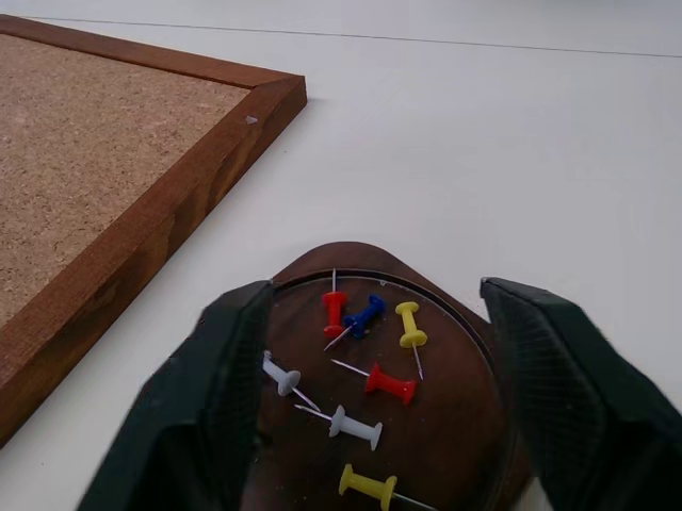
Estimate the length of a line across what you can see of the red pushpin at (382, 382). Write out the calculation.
Real size ≈ 2.6 cm
Endpoints: (330, 359), (413, 397)
Apparent size = √((413 − 330)² + (397 − 359)²) = 91 px
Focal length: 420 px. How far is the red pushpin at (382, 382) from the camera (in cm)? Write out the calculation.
Distance = focal length × real size / apparent size = 420 × 2.6 / 91 = 12.0 cm
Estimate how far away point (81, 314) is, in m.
0.130
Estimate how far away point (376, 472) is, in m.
0.104
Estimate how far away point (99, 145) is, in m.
0.186
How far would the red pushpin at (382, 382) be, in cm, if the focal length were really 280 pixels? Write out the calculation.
Distance = focal length × real size / apparent size = 280 × 2.6 / 91 = 8.0 cm
